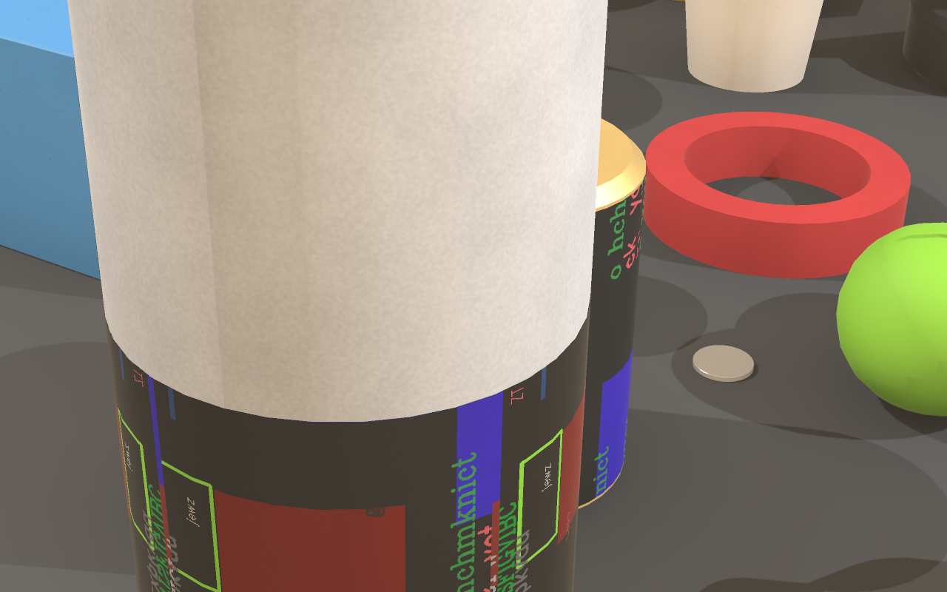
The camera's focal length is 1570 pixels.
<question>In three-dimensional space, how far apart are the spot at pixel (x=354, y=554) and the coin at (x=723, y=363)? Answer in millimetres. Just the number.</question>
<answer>309</answer>
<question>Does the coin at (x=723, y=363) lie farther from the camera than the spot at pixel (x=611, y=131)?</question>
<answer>Yes</answer>
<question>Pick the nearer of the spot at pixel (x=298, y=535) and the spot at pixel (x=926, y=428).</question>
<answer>spot at pixel (x=298, y=535)</answer>
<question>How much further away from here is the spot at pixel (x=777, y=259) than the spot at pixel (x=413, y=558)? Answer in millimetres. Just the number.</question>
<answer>341</answer>
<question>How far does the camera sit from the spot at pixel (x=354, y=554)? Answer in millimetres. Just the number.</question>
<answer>263</answer>
